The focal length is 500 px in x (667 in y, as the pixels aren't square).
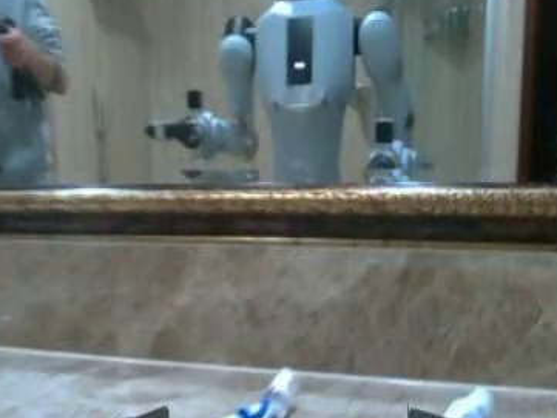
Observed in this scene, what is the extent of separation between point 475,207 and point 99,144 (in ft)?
7.702

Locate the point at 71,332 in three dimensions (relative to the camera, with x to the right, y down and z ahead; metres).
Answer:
(-0.288, 0.129, 0.678)

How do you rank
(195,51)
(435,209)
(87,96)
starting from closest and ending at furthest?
(435,209)
(87,96)
(195,51)

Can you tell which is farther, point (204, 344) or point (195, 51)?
point (195, 51)

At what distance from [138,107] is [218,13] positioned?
0.611 metres

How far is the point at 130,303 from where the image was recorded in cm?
65.9

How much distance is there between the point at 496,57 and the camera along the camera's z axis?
1986 mm

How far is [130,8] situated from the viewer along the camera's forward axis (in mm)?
2835

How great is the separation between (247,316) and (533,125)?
1224mm

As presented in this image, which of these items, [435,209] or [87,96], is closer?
[435,209]

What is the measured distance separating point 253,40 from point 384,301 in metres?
0.993

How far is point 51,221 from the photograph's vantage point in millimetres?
667

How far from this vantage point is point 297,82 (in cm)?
137.4

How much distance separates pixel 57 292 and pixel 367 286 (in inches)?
16.49

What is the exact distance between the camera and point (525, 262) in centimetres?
56.4

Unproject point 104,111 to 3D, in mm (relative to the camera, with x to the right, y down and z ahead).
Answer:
(-916, -378, 2627)

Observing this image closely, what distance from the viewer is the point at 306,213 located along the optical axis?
598 mm

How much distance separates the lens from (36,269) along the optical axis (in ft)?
2.234

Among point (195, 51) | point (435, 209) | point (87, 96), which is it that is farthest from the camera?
point (195, 51)

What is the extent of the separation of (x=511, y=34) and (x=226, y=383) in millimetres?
1680

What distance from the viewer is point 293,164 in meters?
1.438

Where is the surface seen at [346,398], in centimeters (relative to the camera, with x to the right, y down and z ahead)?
(7.6, 16.2, 56.3)

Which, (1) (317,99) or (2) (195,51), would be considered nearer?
(1) (317,99)
